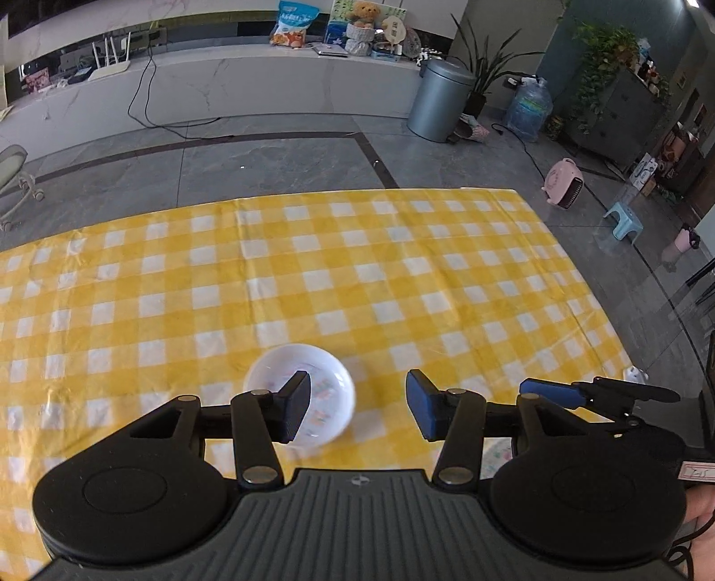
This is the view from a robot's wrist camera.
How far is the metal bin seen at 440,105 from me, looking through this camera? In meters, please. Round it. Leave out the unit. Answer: 1.4
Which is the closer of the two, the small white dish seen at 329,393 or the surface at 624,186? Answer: small white dish seen at 329,393
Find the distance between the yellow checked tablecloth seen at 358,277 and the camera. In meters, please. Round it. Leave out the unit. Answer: 0.4
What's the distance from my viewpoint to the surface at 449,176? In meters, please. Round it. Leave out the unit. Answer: 1.4
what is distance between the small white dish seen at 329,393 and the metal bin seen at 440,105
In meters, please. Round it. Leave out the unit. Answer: 1.5
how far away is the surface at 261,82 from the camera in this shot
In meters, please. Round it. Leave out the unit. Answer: 1.2
